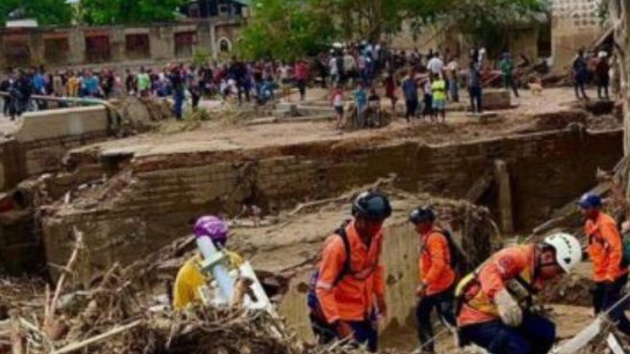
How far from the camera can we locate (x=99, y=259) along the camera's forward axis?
48.5ft

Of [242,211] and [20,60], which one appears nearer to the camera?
[242,211]

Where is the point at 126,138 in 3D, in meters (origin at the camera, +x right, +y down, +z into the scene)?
(-3.56, -0.72, 19.93)

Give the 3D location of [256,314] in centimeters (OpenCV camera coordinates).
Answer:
(-25, 58, 431)

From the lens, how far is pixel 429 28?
33990mm

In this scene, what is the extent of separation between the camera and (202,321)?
422 centimetres

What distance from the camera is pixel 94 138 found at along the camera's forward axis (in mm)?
19956

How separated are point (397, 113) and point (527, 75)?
7929mm

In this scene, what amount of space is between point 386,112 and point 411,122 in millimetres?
799

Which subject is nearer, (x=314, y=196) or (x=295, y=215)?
(x=295, y=215)

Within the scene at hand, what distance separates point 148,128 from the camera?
2100cm

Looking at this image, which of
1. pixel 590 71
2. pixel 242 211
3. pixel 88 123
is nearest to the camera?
pixel 242 211

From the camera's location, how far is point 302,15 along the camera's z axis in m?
28.0

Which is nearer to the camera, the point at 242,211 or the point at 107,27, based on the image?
the point at 242,211

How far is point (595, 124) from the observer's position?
18557 mm

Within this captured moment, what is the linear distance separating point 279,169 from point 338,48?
40.6ft

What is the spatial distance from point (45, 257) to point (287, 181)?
3788 millimetres

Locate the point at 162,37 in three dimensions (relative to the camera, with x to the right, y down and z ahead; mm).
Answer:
(-7094, -6525, 49343)

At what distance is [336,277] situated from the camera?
628 cm

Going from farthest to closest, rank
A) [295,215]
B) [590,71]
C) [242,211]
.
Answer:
[590,71], [242,211], [295,215]

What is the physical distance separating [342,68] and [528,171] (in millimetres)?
8835

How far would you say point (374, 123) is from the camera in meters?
19.1

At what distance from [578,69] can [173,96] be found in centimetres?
994
